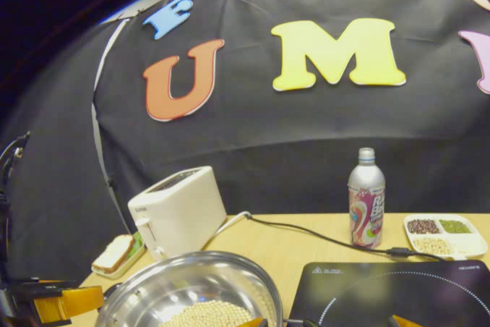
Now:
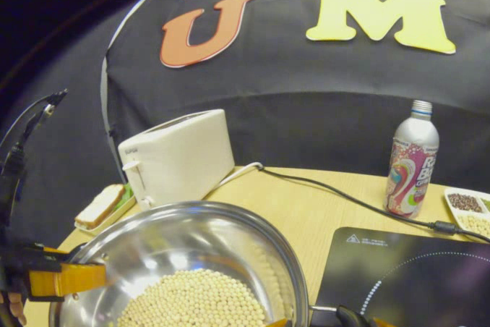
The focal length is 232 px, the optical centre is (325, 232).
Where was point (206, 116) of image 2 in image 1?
[198, 175]
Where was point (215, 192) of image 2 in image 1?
[213, 240]
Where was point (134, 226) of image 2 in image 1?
[158, 271]
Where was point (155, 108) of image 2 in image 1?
[150, 162]
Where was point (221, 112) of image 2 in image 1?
[210, 169]
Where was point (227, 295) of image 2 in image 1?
[234, 318]
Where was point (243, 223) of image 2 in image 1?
[237, 265]
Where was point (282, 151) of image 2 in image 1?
[265, 199]
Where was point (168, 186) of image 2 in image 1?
[175, 238]
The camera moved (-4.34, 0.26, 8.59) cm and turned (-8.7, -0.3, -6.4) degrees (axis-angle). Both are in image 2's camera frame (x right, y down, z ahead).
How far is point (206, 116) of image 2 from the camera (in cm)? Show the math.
In image 1: (198, 175)
Lens distortion: too large to triangulate
Estimated depth ≈ 33.1 cm
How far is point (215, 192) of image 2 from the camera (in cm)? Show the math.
In image 1: (213, 240)
Lens distortion: too large to triangulate
Estimated depth ≈ 41.3 cm
